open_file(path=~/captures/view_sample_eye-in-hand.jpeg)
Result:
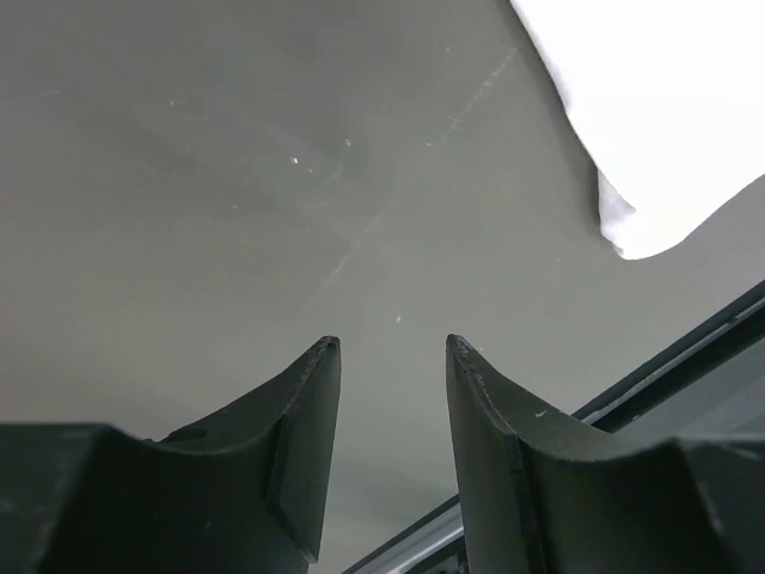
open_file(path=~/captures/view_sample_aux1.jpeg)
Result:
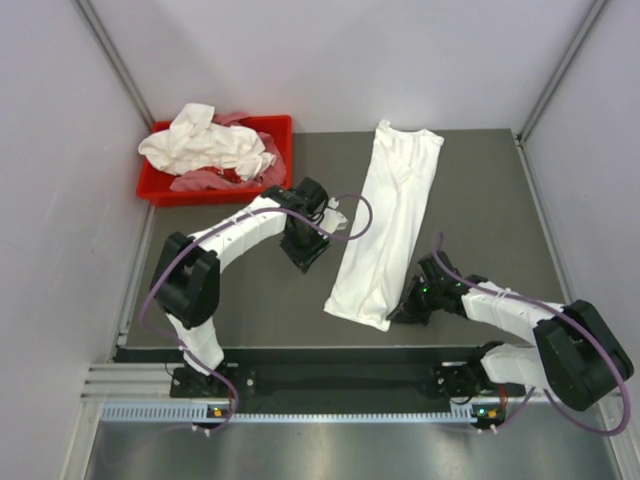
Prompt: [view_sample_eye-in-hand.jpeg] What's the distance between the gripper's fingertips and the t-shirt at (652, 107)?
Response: Approx. 130 mm

